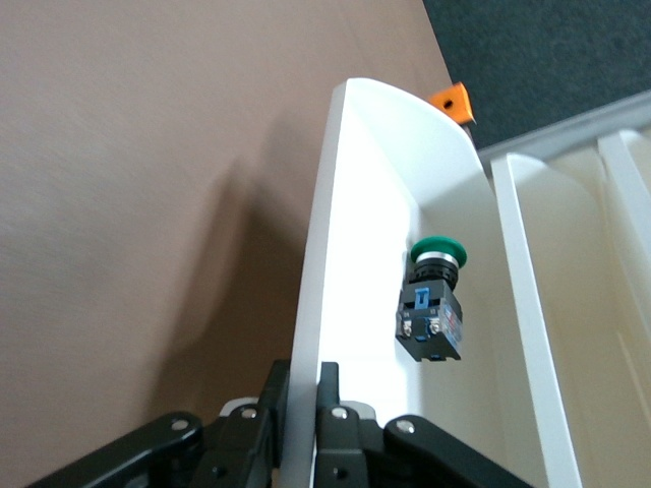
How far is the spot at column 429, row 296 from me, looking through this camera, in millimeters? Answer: 236 mm.
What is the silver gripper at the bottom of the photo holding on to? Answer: The gripper is actually black, and its fingers are on either side of a white bin's wall.
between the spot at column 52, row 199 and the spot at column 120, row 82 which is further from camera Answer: The spot at column 120, row 82.
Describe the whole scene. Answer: A black two-fingered gripper reaches in from the bottom edge, with its fingers on either side of the wall of a white bin. Inside the bin is a push-button switch with a green cap and a dark body, and more pale compartments are off to the right. A brownish surface fills the left side, with a small orange piece and a dark textured area near the top right.
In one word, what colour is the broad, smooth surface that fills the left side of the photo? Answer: Brown
